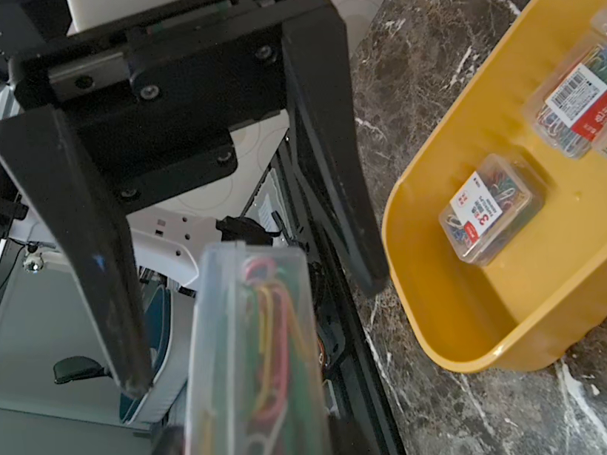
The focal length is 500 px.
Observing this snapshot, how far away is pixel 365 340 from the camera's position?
52.3cm

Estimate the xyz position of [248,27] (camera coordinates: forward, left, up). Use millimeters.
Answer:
(152, 18, 60)

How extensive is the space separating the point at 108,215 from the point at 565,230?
0.31 meters

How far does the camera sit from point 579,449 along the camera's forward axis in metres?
0.32

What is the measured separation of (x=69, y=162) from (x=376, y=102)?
52.1cm

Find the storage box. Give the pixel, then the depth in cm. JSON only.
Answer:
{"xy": [514, 347], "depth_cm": 30.0}

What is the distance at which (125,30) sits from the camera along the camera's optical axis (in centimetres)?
15.0

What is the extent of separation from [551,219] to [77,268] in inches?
12.98

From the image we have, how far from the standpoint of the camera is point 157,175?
0.615 ft

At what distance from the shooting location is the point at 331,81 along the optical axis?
0.498ft

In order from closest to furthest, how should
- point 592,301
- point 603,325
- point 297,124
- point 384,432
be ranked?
1. point 297,124
2. point 592,301
3. point 603,325
4. point 384,432

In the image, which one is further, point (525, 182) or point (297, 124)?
point (525, 182)

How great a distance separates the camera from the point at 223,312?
104 millimetres

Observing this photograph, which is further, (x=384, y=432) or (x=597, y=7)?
(x=384, y=432)

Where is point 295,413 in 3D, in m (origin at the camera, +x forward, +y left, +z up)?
(0.090, 0.002, -0.029)

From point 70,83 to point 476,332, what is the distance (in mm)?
319

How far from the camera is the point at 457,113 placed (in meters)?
0.39

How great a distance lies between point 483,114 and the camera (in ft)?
1.27
